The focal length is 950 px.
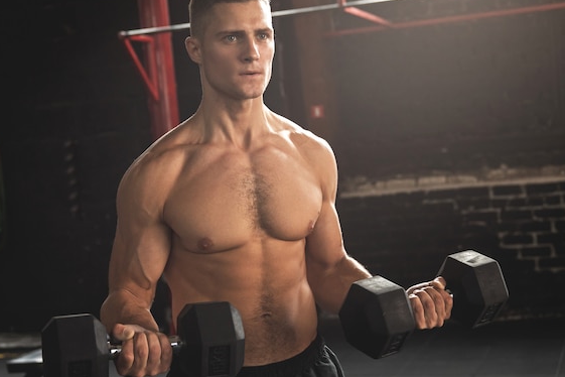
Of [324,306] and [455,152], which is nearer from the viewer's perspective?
[324,306]

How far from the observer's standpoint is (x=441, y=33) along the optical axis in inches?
235

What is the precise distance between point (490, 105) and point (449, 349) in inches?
62.9

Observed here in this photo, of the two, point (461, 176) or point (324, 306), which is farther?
point (461, 176)

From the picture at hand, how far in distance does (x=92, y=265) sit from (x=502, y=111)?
298cm

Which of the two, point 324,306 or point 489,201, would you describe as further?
point 489,201

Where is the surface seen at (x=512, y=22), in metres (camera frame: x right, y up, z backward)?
(1.41, 1.02, -5.84)

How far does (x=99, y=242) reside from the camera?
663 centimetres

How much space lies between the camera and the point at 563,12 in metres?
5.75

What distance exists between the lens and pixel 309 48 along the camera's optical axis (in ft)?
20.1

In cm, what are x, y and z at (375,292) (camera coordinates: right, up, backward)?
(17, -19, -174)

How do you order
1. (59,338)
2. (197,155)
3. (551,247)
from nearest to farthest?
(59,338), (197,155), (551,247)

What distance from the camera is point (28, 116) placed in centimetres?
670

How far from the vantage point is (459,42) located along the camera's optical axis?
19.5 ft

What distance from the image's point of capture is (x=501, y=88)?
5.91m

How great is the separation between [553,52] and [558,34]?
0.37 feet

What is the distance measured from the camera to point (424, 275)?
20.1 feet

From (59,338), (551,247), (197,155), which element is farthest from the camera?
(551,247)

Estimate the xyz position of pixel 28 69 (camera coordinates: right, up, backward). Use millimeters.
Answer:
(-1779, 836, -6663)

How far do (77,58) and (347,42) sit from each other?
6.20 ft

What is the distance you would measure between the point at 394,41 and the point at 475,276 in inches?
171

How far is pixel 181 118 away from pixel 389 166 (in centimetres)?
140

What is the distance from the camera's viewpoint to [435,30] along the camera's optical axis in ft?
19.6
